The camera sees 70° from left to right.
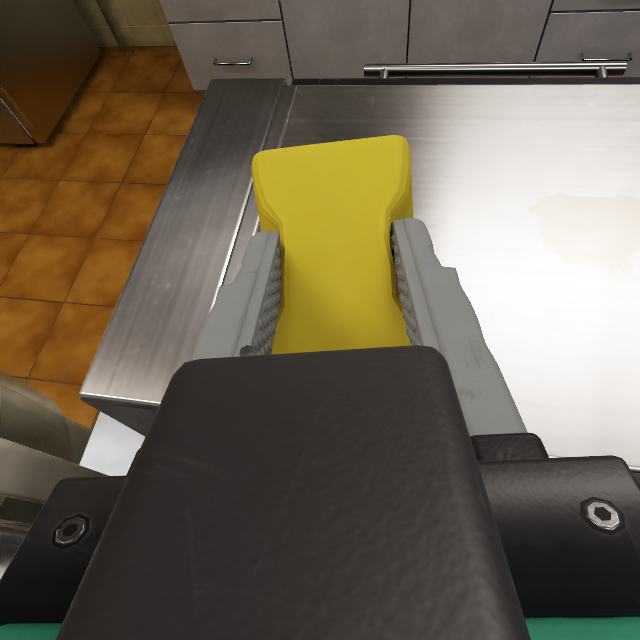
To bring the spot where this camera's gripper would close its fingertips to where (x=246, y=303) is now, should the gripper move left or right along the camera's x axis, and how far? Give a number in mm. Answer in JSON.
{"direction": "left", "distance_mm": 26}

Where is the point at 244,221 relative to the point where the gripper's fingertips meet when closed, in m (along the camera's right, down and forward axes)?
(-0.064, -0.048, 0.180)

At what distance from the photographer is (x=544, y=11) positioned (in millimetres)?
1570

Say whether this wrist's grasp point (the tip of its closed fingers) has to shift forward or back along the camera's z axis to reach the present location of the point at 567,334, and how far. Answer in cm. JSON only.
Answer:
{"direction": "forward", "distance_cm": 10.9}

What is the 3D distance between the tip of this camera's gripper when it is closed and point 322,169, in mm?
29

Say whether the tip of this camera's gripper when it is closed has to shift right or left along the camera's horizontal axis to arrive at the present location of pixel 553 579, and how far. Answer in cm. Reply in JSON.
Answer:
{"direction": "right", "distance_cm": 1.9}

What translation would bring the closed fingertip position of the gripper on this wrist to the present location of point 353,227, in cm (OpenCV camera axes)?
(0.5, -0.5, -0.8)

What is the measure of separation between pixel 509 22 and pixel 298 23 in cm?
76.7

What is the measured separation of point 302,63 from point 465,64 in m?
1.669

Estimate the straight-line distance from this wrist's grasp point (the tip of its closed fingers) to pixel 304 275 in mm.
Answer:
21

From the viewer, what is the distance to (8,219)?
2.025 m

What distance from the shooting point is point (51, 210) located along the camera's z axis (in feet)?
6.634

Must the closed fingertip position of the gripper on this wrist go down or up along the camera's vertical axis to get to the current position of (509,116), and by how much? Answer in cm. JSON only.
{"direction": "up", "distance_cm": 13.8}

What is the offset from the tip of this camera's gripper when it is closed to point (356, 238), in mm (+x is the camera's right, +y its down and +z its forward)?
(6, -1, -10)

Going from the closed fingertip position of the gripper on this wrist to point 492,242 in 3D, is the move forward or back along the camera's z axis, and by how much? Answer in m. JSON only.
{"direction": "forward", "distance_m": 0.146}

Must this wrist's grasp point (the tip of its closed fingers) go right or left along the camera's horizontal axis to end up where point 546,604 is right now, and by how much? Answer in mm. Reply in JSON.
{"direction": "right", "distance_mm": 17}

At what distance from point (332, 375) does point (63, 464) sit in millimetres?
473

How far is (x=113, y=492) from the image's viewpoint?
0.213ft

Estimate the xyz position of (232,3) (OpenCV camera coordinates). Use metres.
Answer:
(-0.328, -1.186, 1.710)

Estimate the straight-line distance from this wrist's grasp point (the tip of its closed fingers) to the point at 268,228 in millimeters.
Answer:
26
